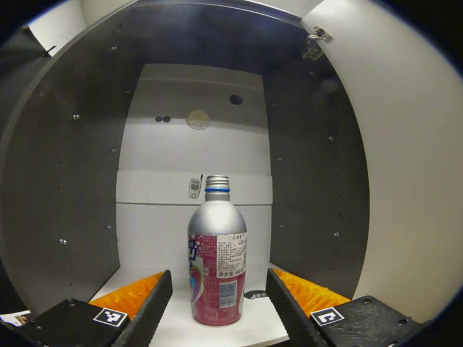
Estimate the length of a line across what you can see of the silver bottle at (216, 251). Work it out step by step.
Real size ≈ 5.4 cm
Edge pixels: (188, 251), (247, 251)
Size in the image = 247 - 188 = 59 px
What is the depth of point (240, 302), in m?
0.166
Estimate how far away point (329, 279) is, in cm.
21.1
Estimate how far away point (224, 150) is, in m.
0.397
